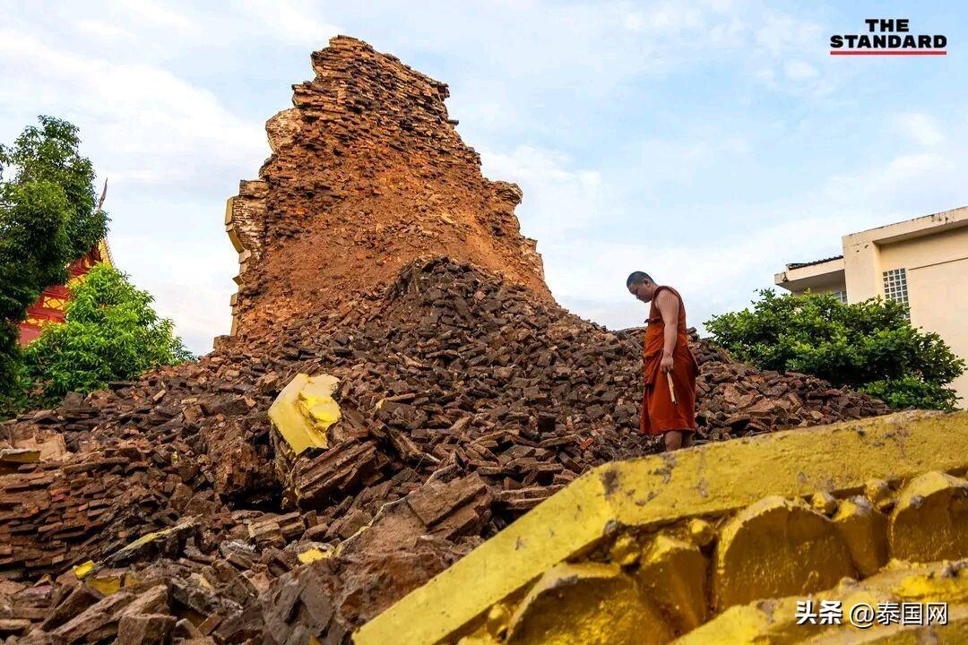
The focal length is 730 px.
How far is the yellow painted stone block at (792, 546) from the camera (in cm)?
150.0
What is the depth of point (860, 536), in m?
1.56
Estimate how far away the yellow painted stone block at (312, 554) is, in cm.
432.4
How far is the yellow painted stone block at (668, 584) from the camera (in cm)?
148.5
